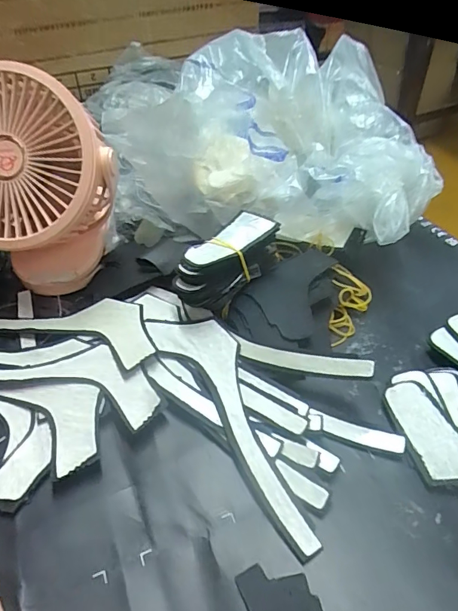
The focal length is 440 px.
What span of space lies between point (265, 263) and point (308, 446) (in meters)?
0.142

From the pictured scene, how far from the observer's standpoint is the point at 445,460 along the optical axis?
0.252 m

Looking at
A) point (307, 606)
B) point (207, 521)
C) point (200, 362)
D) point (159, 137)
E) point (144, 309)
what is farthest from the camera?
point (159, 137)

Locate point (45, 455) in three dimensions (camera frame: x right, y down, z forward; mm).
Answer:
(-112, 92, 270)

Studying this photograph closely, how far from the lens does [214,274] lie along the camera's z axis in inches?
12.45

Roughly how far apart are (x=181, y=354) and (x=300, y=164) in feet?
0.579

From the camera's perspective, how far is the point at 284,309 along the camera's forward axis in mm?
322

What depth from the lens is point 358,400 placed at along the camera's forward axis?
29.4cm

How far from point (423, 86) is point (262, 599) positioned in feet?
6.099

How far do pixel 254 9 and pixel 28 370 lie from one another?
517 millimetres

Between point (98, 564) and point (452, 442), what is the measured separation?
0.682ft

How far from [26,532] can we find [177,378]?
0.402 ft

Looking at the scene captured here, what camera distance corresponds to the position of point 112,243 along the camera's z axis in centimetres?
41.0

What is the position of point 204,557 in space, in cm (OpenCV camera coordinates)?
(-1.3, 13.2, 23.2)

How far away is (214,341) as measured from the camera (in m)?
0.313

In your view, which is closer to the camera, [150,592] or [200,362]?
[150,592]

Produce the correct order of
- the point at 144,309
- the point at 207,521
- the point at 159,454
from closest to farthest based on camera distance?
the point at 207,521, the point at 159,454, the point at 144,309

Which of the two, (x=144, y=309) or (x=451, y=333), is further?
(x=144, y=309)

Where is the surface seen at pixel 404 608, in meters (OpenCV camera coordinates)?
(0.083, 0.144, 0.210)

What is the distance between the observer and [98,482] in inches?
10.42

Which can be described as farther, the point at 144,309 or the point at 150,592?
the point at 144,309

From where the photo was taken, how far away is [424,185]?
0.353 m

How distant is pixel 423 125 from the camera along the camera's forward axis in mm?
1786
